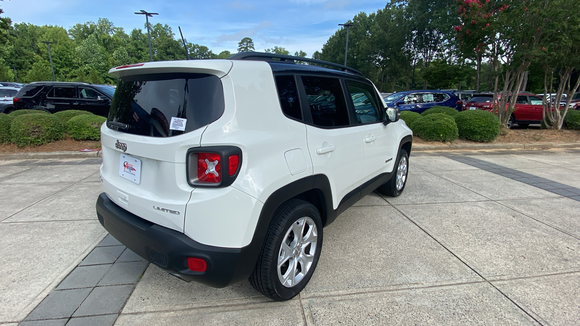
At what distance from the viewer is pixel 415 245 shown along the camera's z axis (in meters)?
3.16

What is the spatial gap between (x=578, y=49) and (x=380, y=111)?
930 centimetres

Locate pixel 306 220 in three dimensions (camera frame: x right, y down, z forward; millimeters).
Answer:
(129, 436, 2322)

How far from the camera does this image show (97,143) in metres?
7.36

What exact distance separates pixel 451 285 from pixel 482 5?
887 centimetres

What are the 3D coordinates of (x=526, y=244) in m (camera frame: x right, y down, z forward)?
(2.49, 0.86, 3.20)

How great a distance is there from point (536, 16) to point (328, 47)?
50608 mm

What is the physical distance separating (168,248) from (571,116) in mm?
14677

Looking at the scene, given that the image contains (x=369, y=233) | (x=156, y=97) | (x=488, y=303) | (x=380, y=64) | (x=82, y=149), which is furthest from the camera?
(x=380, y=64)

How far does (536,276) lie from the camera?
105 inches

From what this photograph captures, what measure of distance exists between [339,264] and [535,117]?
14.3 meters

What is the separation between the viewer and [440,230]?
3498mm

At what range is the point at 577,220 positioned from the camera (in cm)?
384

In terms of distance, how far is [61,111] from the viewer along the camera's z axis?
30.7 feet

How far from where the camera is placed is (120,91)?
2.31m

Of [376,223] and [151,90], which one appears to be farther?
[376,223]

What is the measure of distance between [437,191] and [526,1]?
22.9ft

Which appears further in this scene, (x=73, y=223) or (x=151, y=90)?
(x=73, y=223)

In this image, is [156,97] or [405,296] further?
[405,296]

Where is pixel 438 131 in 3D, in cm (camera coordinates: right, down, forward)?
(419, -89, 859)

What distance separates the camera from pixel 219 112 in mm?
1776

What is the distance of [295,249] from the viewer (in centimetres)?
227

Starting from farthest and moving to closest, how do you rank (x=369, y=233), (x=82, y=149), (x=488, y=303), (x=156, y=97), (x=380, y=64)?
(x=380, y=64) > (x=82, y=149) > (x=369, y=233) > (x=488, y=303) > (x=156, y=97)
